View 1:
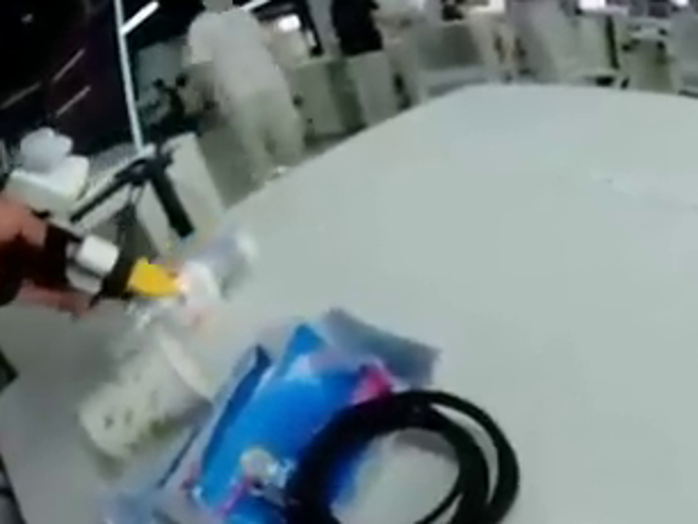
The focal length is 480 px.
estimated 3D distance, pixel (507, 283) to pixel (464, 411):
14.9 cm
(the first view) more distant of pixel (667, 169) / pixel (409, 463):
Pixel (667, 169)
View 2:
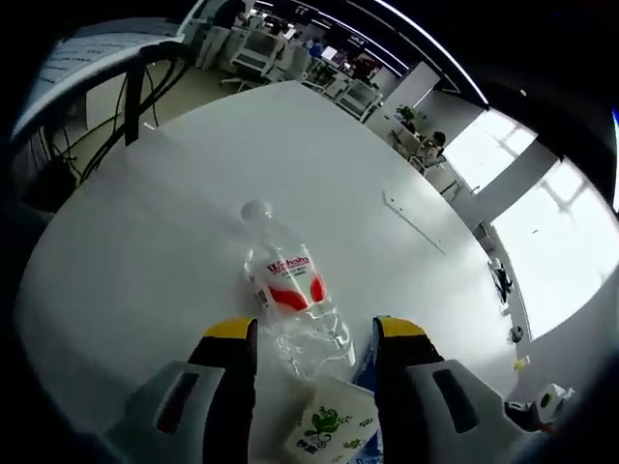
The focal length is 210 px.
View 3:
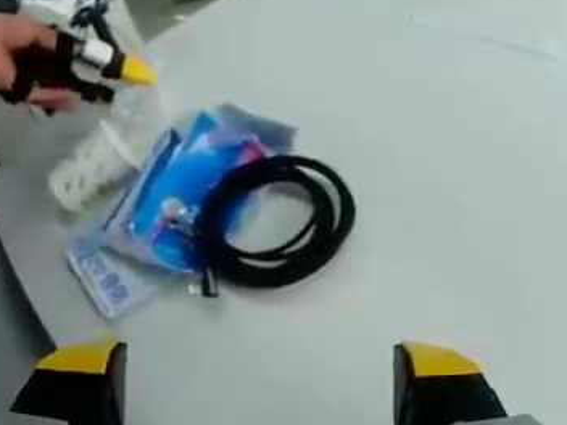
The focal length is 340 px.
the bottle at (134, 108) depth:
42.4 cm
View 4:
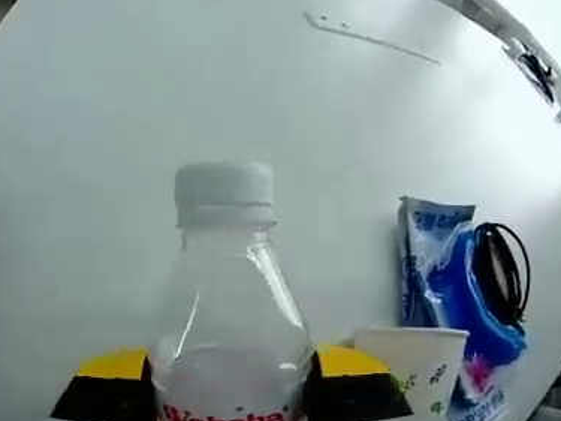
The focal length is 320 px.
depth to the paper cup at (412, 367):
14.0 cm
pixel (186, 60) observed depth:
27.9 cm
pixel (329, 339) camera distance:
19.5 cm
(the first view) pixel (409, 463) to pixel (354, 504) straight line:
3.6 cm
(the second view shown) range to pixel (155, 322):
11.4 cm
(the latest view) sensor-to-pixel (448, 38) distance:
65.6 cm
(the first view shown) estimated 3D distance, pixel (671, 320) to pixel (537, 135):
46.5 cm
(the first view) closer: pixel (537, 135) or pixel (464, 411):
Pixel (464, 411)
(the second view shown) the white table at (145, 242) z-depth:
14.2 cm
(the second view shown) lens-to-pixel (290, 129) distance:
41.6 cm
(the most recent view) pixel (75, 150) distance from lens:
19.6 cm
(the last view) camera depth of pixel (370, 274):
22.8 cm
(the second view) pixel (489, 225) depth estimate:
207.0 cm
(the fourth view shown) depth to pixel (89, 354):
14.2 cm
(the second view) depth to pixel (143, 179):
16.7 cm
